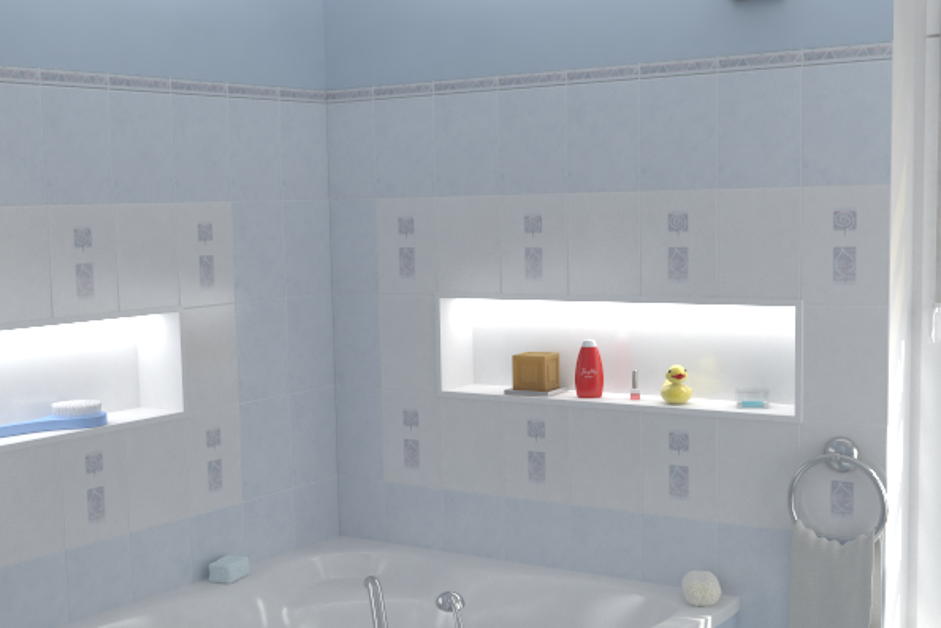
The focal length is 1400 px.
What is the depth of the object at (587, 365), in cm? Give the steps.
Opposite edges: (589, 340), (589, 398)
Real size ≈ 18.8 cm
Size in the image = 398 - 340 = 58 px
Distance = focal length * real size / size in the image = 1400 * 18.8 / 58 = 453.8 cm
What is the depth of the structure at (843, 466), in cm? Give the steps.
Opposite edges: (833, 439), (879, 539)
Real size ≈ 31.3 cm
Size in the image = sqrt((879 - 833)^2 + (539 - 439)^2) = 110 px
Distance = focal length * real size / size in the image = 1400 * 31.3 / 110 = 398.4 cm
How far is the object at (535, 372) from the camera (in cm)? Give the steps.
Opposite edges: (512, 372), (559, 372)
Real size ≈ 15.8 cm
Size in the image = 559 - 512 = 47 px
Distance = focal length * real size / size in the image = 1400 * 15.8 / 47 = 470.6 cm
